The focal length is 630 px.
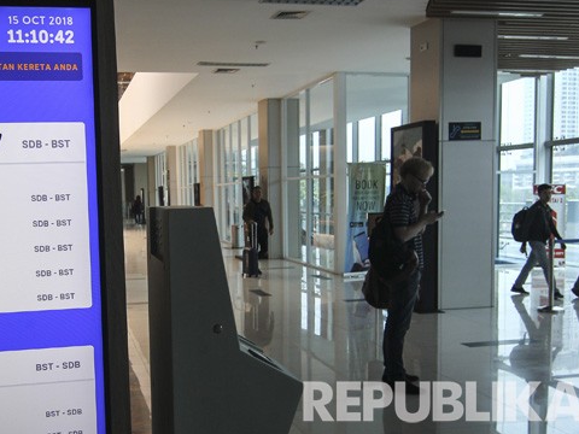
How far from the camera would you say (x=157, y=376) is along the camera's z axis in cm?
193

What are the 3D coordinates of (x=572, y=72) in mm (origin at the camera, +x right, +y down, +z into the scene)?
(5851, -3010, 14200)

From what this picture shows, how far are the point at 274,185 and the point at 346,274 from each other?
12.7ft

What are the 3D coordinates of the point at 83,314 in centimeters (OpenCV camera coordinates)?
(-47, 22, 141)

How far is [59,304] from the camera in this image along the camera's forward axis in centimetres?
139

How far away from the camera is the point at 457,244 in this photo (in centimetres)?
894

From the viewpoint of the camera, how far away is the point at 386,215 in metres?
4.85

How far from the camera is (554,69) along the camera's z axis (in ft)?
42.6

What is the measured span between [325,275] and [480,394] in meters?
7.61

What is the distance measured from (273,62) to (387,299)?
283 inches

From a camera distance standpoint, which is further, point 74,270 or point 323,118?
point 323,118

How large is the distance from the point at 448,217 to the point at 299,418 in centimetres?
503

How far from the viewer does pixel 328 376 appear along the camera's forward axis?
5509 mm

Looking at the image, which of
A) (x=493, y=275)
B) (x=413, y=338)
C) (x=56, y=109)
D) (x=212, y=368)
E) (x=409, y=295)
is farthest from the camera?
(x=493, y=275)

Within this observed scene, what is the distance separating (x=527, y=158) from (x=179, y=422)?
14.9m

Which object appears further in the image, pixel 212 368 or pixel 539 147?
pixel 539 147

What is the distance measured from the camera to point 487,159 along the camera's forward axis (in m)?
8.98

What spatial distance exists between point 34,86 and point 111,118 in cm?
19

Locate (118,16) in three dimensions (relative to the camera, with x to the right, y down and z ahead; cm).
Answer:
(-208, -245, 757)

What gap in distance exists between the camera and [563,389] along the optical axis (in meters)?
5.31

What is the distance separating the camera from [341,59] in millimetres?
11346

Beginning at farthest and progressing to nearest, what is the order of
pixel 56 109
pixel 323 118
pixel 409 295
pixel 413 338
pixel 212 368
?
pixel 323 118 → pixel 413 338 → pixel 409 295 → pixel 212 368 → pixel 56 109

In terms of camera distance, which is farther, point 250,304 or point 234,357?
point 250,304
